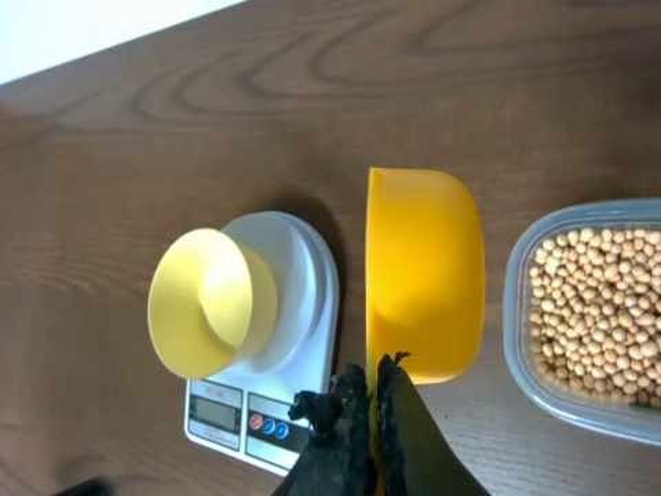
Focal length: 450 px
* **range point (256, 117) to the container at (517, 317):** 14 inches
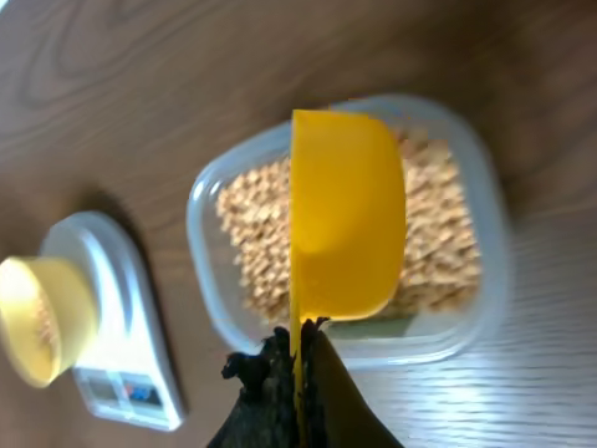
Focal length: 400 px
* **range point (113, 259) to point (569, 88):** 14 inches
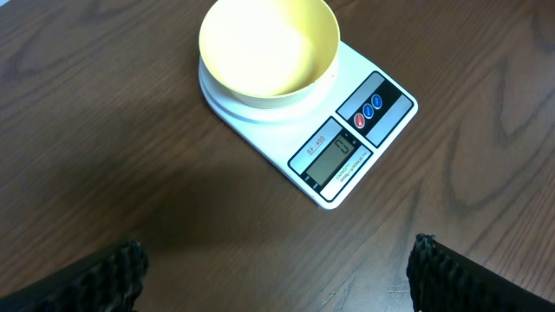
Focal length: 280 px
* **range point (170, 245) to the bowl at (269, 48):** 8 inches
